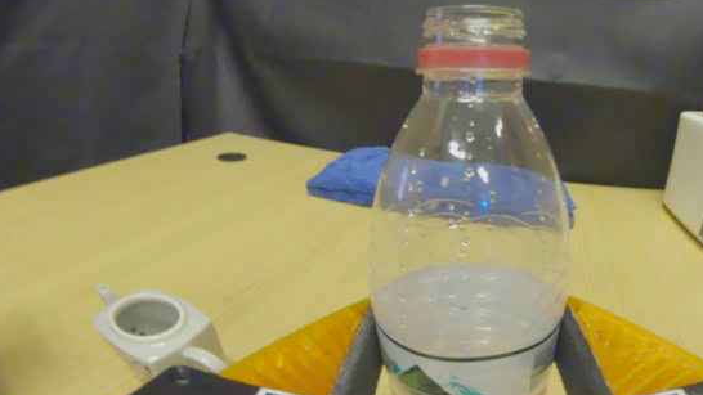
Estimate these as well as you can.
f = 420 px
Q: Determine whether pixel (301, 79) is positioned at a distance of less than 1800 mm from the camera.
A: Yes
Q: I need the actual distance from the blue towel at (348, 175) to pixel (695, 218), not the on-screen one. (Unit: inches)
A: Just about 17.5 in.
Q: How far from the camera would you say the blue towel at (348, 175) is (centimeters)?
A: It's about 55.5 cm away.
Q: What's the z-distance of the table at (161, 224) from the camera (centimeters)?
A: 44.9 cm from the camera.
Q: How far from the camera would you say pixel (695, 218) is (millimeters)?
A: Somewhere near 364 mm.
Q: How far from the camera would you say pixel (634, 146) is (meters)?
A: Roughly 0.528 m from the viewpoint.
